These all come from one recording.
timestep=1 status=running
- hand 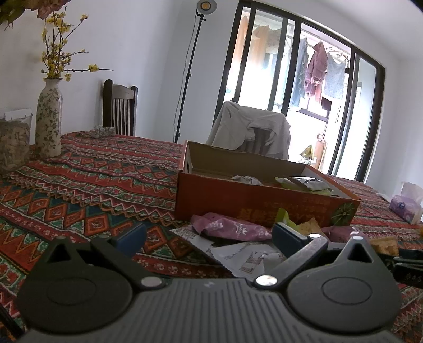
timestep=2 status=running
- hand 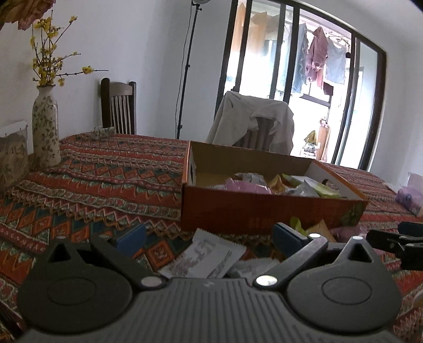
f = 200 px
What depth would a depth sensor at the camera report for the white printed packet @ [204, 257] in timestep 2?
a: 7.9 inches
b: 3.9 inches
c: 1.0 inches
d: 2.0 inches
a

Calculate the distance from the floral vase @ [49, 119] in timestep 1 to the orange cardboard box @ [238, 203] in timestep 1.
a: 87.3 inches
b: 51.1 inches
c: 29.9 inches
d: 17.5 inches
d

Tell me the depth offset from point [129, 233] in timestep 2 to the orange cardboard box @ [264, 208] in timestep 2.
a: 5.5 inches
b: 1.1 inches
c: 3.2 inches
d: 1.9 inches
a

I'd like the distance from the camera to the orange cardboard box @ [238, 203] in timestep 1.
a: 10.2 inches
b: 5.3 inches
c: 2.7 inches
a

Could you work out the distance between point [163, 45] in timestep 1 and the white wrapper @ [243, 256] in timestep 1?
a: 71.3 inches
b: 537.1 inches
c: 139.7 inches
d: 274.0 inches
a

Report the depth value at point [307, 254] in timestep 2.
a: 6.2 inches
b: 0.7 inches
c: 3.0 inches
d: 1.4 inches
c

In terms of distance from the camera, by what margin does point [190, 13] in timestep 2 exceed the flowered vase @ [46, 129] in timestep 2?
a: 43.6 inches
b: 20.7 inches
a

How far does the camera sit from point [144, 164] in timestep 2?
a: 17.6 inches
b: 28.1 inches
a

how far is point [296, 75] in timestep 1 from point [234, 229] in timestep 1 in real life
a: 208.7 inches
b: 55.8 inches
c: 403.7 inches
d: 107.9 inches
d

